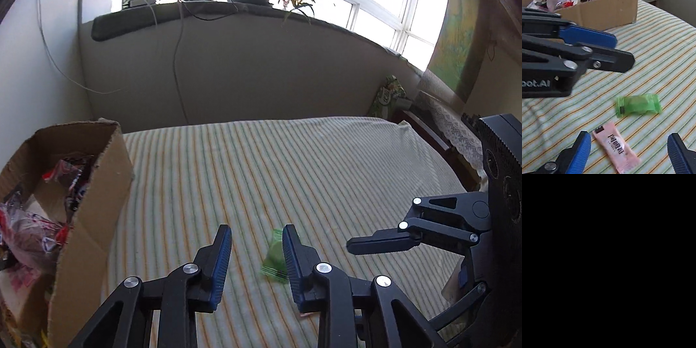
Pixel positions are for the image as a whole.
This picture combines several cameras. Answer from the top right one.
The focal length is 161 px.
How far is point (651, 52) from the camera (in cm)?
21.7
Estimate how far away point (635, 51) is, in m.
0.217
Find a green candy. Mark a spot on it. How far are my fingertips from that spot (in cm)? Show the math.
Where the fingertips would meet: at (628, 138), depth ~ 12.9 cm
Green candy: at (638, 106), depth ~ 16.6 cm
Ahead = object depth - fingertip depth = 16.6 - 12.9 = 3.7 cm
Right of the fingertips ~ 1.0 cm
Down from the fingertips ~ -2.4 cm
Total distance = sqrt(ahead**2 + right**2 + down**2) = sqrt(3.7**2 + 1.0**2 + (-2.4)**2) = 4.5 cm
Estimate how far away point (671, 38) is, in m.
0.236
